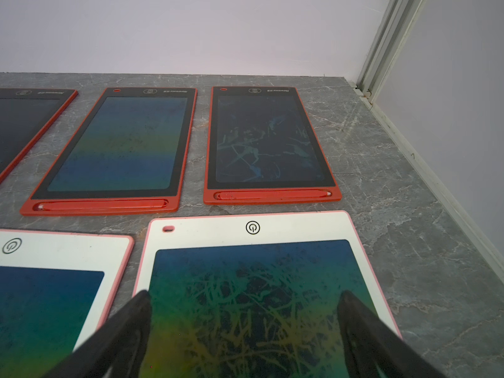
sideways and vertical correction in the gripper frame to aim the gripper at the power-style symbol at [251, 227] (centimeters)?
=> You'd move 0.8 centimetres right and 3.3 centimetres down.
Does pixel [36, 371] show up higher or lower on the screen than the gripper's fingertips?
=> In the shot, pixel [36, 371] appears lower than the gripper's fingertips.
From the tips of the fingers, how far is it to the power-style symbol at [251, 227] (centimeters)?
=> About 10.2 centimetres.
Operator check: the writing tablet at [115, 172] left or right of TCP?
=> Left, that's it.
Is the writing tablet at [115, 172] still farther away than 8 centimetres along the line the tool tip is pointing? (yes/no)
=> Yes
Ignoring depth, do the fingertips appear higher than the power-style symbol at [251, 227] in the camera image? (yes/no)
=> No.
